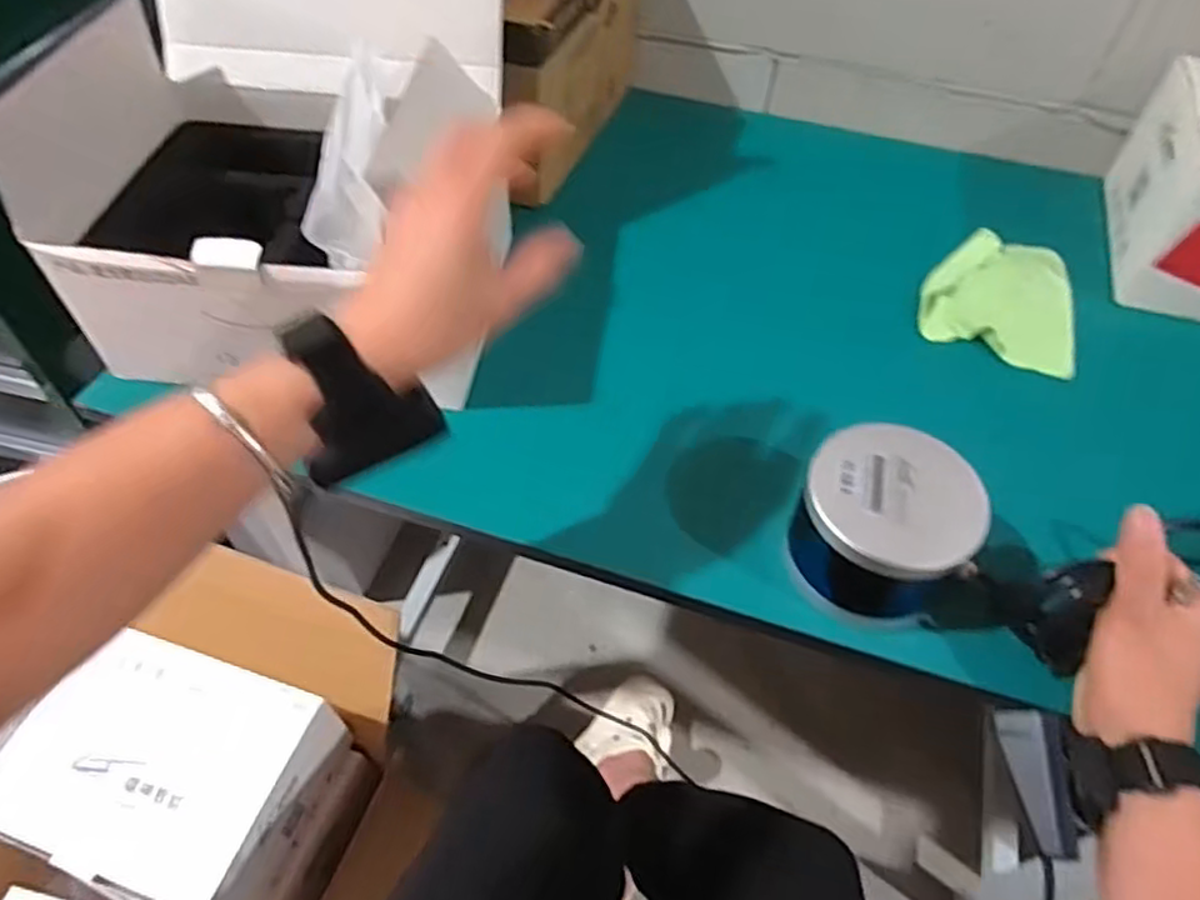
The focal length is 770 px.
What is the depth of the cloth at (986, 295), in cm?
66.8
